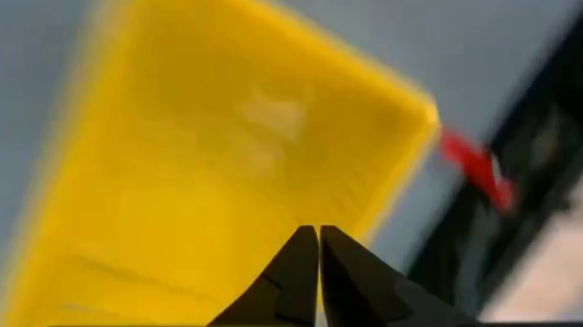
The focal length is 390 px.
camera-nearest of the surface at column 570, row 306 and the surface at column 25, row 225: the surface at column 25, row 225
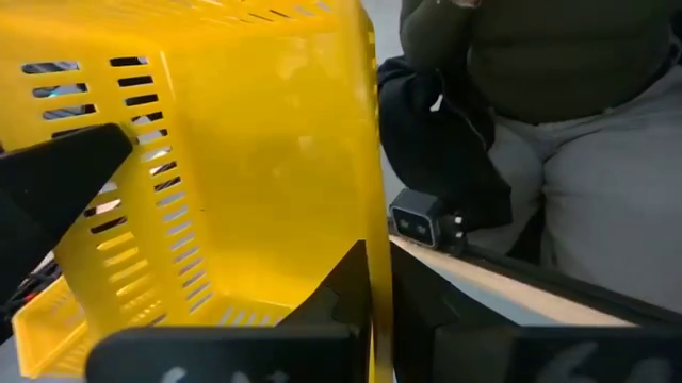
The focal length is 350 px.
camera-nearest of the surface at column 468, row 100 and the surface at column 661, row 261: the surface at column 661, row 261
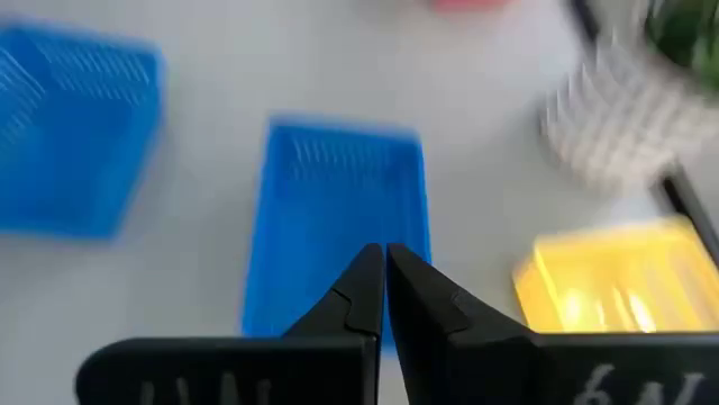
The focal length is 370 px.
camera-nearest of the surface at column 221, row 115 and the surface at column 172, row 284: the surface at column 172, row 284
